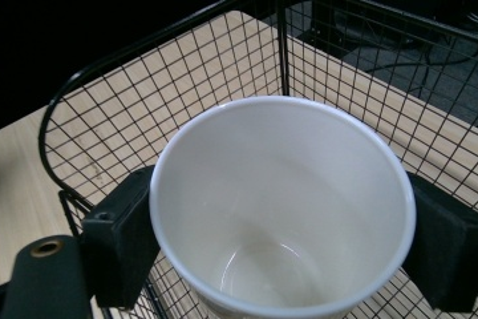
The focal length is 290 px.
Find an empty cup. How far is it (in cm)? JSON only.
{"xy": [280, 205], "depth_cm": 12.4}
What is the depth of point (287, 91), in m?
0.279
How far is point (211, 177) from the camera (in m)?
0.096
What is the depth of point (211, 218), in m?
0.106
